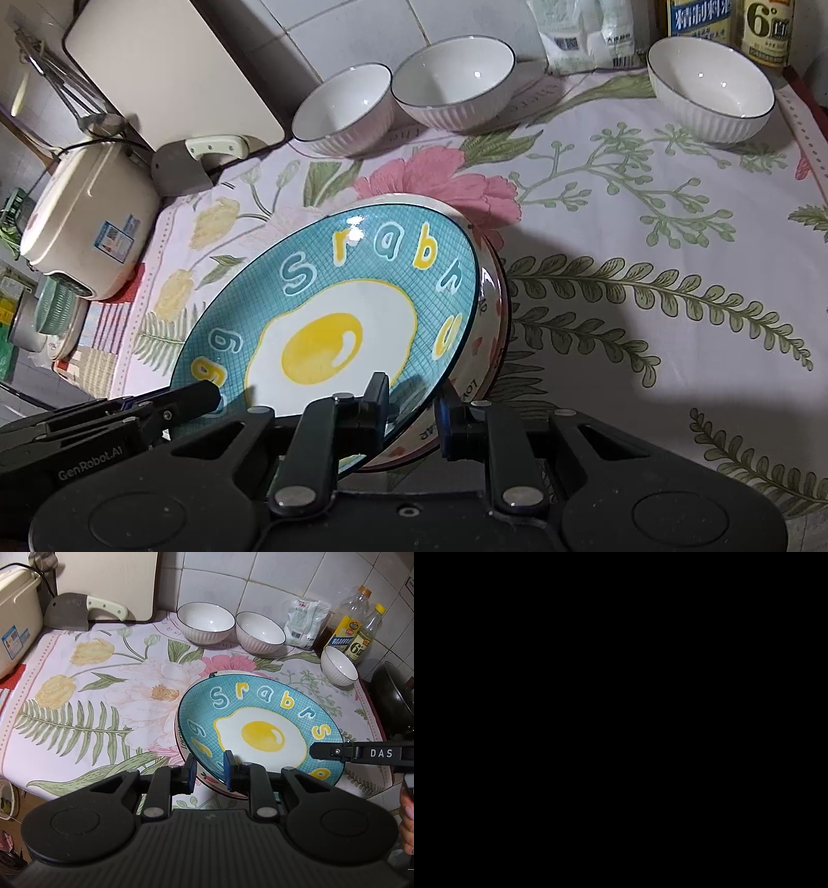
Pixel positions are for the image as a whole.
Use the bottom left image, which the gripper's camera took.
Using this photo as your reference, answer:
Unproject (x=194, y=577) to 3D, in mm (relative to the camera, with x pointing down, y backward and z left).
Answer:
(-305, -357, 31)

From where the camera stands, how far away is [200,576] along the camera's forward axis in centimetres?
35.6

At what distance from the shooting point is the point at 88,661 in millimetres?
313

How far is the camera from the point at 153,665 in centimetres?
33.5

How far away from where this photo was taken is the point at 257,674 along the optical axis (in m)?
0.374

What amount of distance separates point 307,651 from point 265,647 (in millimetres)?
217

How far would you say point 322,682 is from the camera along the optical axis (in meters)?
0.416

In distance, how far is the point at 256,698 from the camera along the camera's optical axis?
0.844ft

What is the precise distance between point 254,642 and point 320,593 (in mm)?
256

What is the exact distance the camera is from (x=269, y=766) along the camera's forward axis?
192 millimetres

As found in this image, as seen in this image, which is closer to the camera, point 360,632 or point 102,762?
point 102,762

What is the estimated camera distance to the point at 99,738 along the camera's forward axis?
24.8 centimetres

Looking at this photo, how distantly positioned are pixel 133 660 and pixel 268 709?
0.833ft

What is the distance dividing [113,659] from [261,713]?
280 millimetres

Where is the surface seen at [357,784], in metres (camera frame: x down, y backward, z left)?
(0.145, -0.283, -0.300)

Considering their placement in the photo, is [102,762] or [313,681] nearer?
[102,762]

